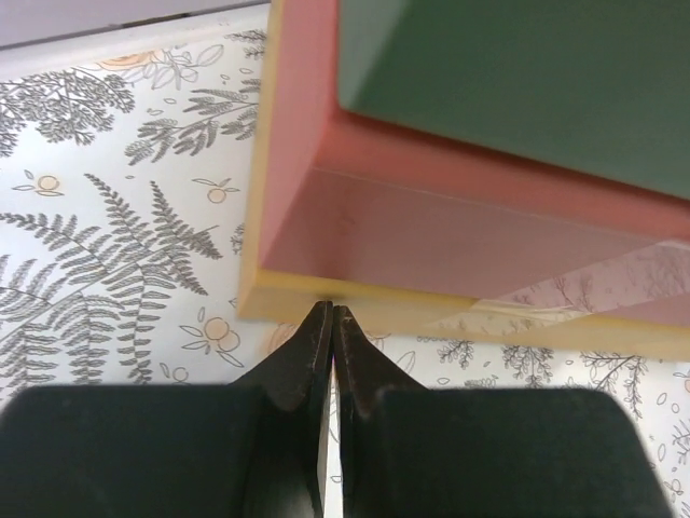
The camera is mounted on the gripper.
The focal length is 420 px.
**How big is the depth gap between pixel (111, 42) and pixel (170, 357)?
1: 3 cm
2: 8 cm
3: 5 cm**
3

**At what distance from the camera does pixel (66, 254) appear?
1: 2 cm
2: 18 cm
3: 9 cm
4: 4 cm**
2

**Pixel (64, 368) or pixel (206, 219), which one's closer?
1: pixel (206, 219)
2: pixel (64, 368)**
2

**Quick one: depth of pixel (246, 181)?
1: 38 cm
2: 13 cm
3: 22 cm**
3

**Need depth of pixel (636, 331) from the camera.
1: 43 cm
2: 205 cm
3: 20 cm
4: 94 cm**
3

